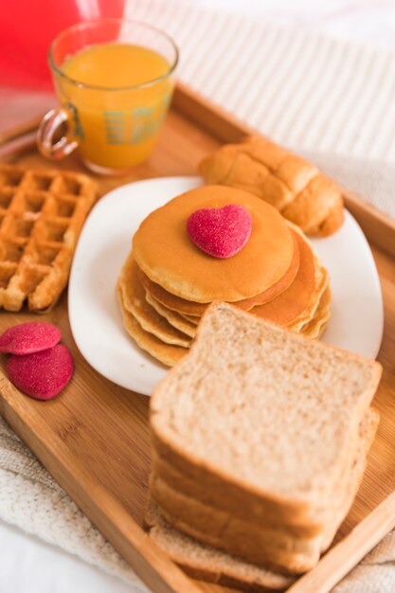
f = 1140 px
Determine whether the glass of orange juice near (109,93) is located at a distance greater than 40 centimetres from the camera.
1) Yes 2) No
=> 1) Yes
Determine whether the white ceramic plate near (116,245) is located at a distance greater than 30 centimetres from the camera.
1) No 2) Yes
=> 2) Yes
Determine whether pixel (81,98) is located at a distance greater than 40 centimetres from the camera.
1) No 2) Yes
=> 2) Yes
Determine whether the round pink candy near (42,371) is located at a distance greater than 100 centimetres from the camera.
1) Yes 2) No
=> 2) No
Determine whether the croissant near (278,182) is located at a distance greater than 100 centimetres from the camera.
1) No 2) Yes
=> 1) No
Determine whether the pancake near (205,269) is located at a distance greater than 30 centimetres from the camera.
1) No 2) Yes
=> 2) Yes
